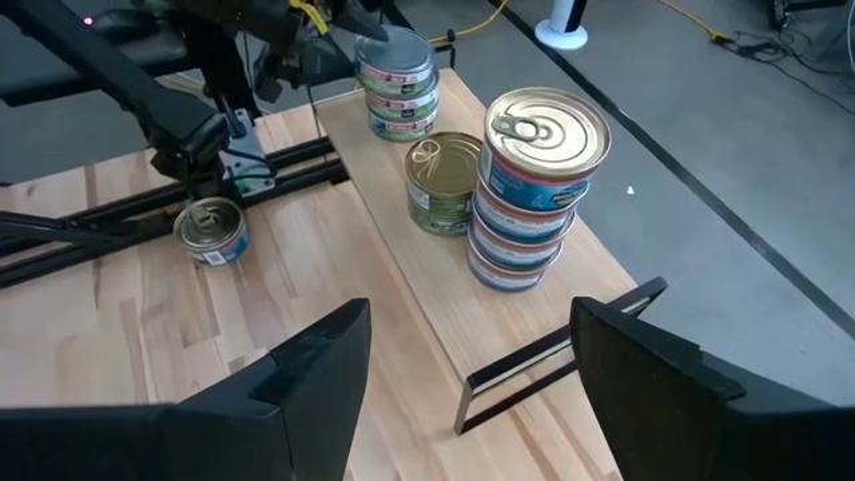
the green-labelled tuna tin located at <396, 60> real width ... 0.082 meters.
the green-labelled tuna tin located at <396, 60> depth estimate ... 0.453 meters.
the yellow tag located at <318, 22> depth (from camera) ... 0.399 meters.
